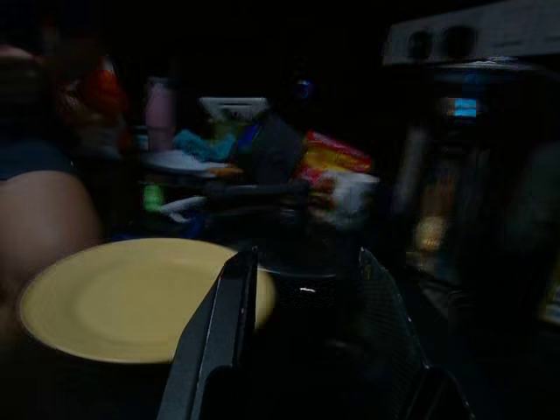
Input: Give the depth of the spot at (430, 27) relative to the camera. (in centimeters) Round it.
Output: Estimated at 65 cm.
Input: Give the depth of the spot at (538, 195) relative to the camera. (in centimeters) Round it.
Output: Estimated at 34 cm.
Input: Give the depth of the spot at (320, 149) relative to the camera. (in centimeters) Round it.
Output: Estimated at 72 cm.
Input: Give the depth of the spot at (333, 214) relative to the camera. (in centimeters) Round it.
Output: Estimated at 64 cm.
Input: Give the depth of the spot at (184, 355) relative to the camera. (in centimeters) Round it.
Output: Estimated at 7 cm.
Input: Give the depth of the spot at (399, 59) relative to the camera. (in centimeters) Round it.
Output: Estimated at 72 cm.
